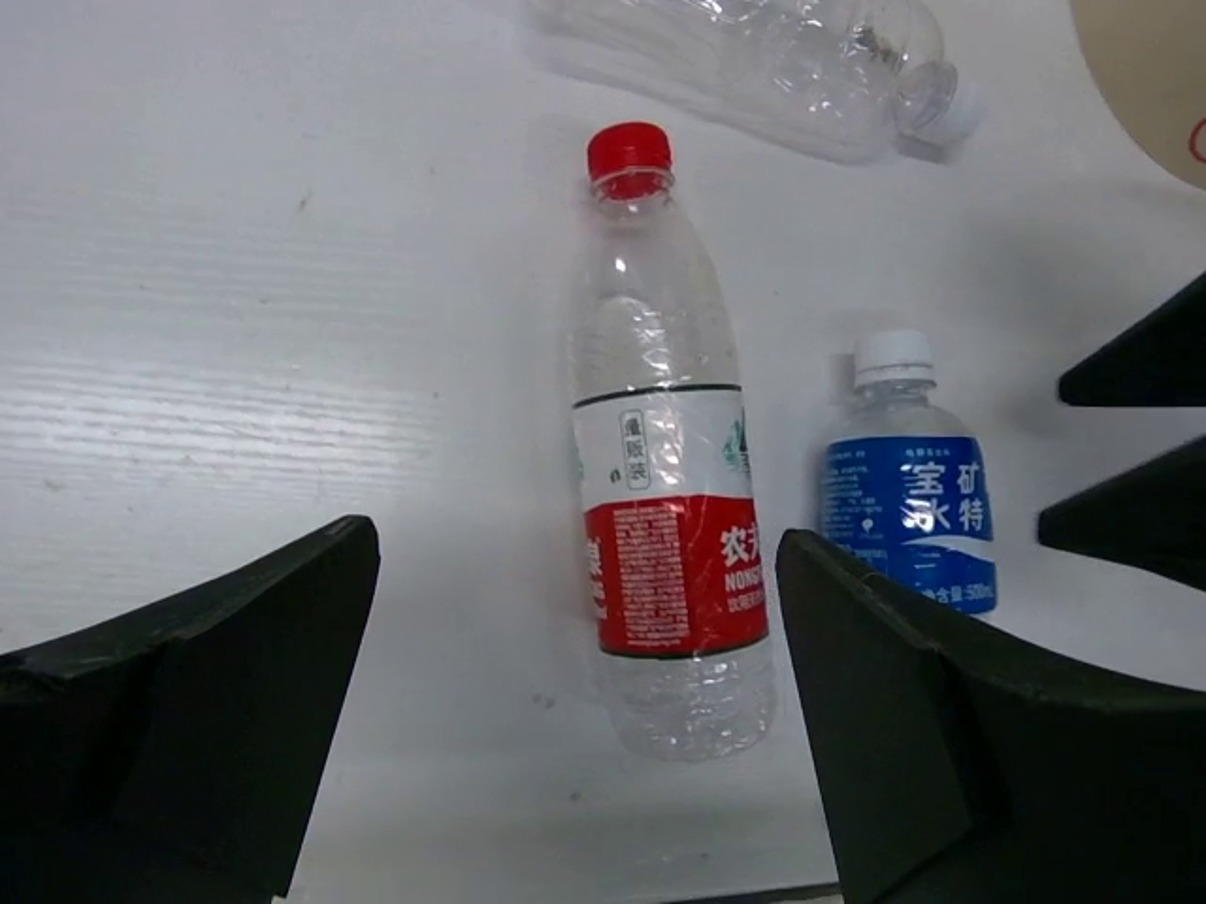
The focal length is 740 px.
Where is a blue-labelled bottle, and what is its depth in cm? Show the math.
Pixel: (907, 507)
Opposite edges: (822, 480), (984, 469)
Size in the image = √((984 − 822)² + (480 − 469)²) = 162 px
Actual size ≈ 6.0 cm
Distance = focal length × actual size ÷ size in the image = 740 × 6.0 ÷ 162 = 27.4 cm
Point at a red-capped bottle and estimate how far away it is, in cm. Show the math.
Pixel: (660, 413)
Opposite edges: (631, 123), (695, 760)
Size in the image = √((695 − 631)² + (760 − 123)²) = 640 px
Actual size ≈ 22.6 cm
Distance = focal length × actual size ÷ size in the image = 740 × 22.6 ÷ 640 = 26.1 cm
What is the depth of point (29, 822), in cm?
6.2
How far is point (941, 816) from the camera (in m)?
0.08
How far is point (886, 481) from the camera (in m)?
0.28
